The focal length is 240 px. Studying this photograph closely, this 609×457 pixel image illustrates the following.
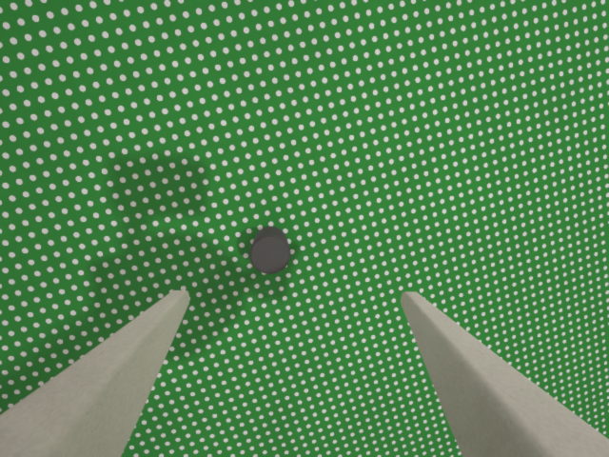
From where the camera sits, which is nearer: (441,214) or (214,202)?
(214,202)

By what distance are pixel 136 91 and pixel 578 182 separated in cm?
38.2

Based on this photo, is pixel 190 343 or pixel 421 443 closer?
pixel 190 343

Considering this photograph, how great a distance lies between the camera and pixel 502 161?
213mm

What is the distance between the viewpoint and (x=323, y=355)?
0.218 metres

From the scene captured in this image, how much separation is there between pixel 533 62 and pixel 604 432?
1.354ft

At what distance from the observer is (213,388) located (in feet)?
0.689

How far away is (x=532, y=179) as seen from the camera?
0.219 metres

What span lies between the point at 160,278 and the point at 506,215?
30.5 cm

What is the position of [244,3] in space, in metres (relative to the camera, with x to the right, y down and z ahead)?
(-0.043, -0.159, 0.170)

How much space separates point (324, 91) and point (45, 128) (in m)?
0.198

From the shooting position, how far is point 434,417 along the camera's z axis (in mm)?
244

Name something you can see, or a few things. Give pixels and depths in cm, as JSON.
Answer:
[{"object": "cylinder", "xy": [269, 250], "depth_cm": 15.7}]

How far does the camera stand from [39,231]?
0.575 feet

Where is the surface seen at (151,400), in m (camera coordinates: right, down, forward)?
(-0.130, 0.146, 0.204)

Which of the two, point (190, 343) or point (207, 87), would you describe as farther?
point (190, 343)

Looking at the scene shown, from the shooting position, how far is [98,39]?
16.3 cm

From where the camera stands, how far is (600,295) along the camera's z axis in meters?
0.248
